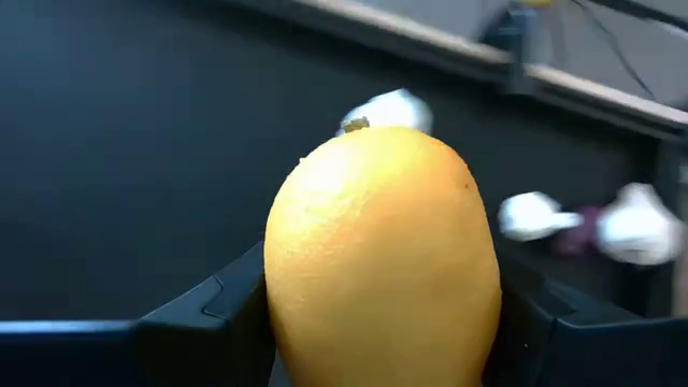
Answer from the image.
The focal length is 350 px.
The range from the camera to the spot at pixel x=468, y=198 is 0.075 metres.
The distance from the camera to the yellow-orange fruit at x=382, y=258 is 0.064 metres.
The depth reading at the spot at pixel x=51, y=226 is 0.235 metres.
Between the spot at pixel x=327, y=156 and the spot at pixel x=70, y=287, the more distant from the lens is the spot at pixel x=70, y=287.
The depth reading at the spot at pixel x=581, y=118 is 0.291 metres.
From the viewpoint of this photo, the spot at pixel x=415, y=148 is 0.075 metres away.
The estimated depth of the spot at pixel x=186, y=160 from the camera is 0.252 metres.
